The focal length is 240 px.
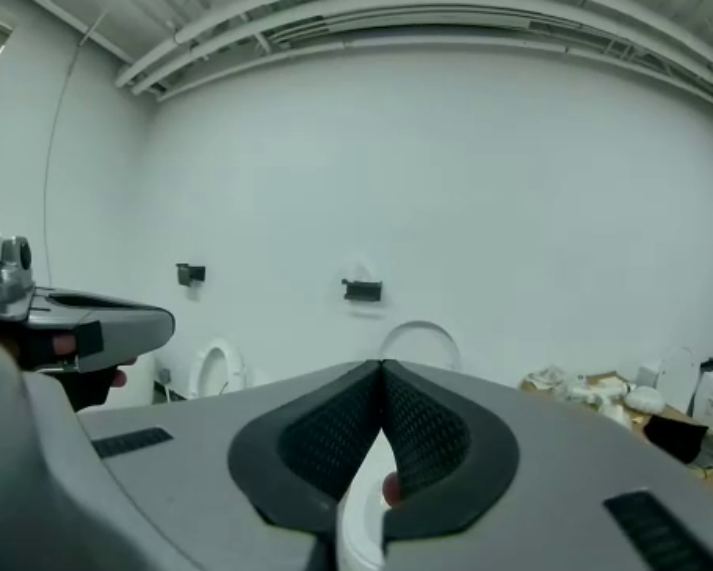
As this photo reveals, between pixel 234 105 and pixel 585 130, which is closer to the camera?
pixel 585 130

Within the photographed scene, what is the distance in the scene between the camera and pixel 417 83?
0.953 meters

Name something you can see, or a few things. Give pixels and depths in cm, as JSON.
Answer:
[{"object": "lid", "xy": [419, 344], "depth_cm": 93.4}]

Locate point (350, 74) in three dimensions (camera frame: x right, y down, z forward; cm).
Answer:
(-7.1, -119.0, 104.1)

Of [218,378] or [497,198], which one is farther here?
[218,378]

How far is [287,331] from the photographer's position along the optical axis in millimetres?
1273

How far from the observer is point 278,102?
3.851 ft

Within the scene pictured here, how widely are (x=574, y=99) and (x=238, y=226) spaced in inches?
81.14

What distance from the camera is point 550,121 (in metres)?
0.789

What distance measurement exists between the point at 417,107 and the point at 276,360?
5.077 feet

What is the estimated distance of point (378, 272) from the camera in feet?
3.639

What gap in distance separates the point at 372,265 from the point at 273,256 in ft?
1.770

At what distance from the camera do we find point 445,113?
3.074 feet

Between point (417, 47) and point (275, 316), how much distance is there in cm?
173.4

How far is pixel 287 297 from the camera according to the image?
125.1 cm

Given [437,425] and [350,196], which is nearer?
[437,425]

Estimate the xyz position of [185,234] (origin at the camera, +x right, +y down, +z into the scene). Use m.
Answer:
(-1.164, -0.302, 1.433)

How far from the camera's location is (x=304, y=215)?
118.2 centimetres
